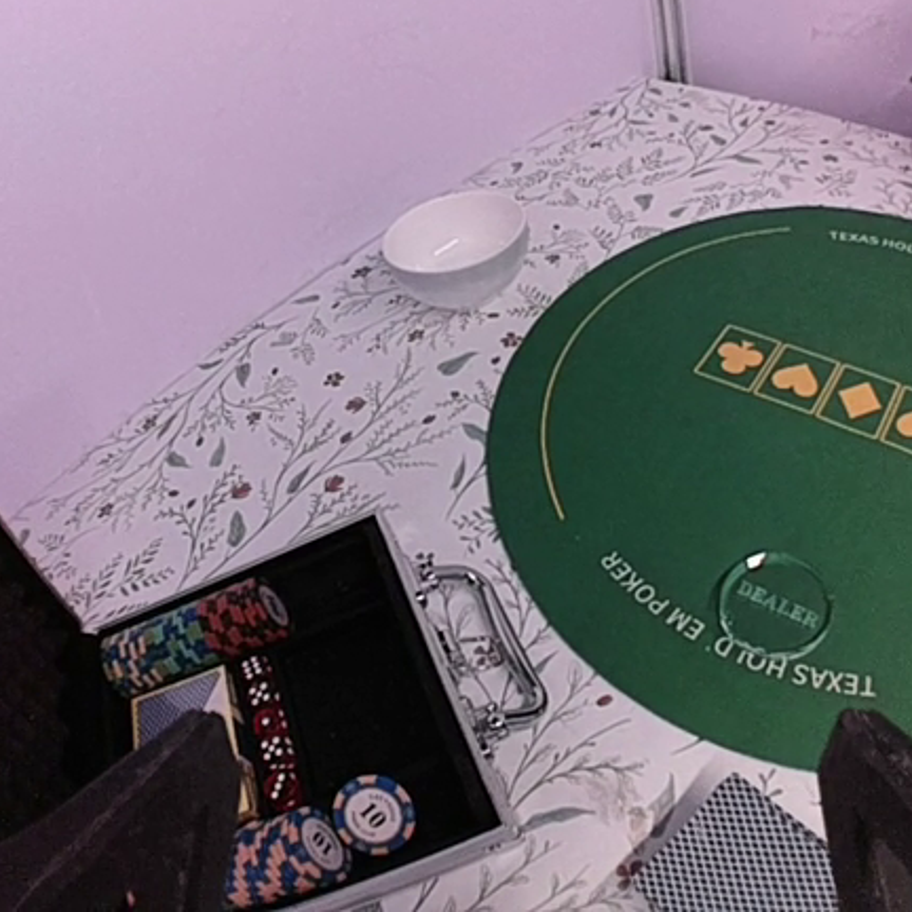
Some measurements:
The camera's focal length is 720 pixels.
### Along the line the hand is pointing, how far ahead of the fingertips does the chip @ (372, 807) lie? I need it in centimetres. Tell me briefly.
Looks like 12.1 centimeters.

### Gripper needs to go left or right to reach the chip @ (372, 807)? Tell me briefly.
Left for the chip @ (372, 807).

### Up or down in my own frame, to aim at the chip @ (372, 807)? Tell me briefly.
Down, in the camera frame.

